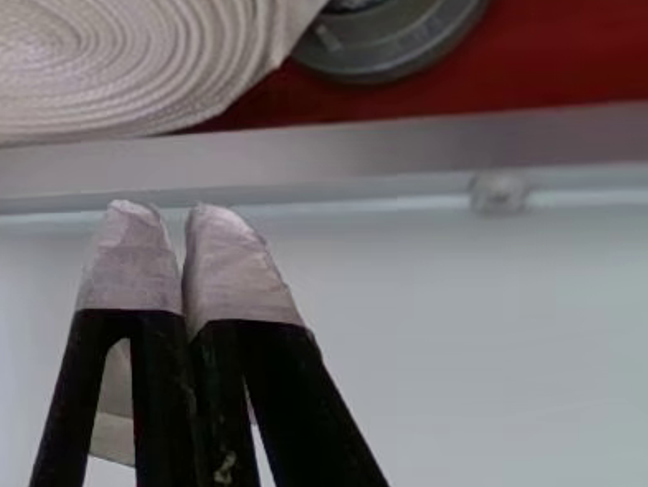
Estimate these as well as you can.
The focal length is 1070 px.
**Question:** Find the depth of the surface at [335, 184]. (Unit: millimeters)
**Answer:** around 446 mm

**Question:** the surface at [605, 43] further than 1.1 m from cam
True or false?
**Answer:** false

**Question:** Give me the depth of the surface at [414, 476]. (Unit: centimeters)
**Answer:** around 43.0 cm

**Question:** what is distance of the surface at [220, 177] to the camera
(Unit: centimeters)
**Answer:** around 45.2 cm

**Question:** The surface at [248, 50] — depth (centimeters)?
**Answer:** around 41.1 cm

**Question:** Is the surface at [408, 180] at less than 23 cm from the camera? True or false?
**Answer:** false

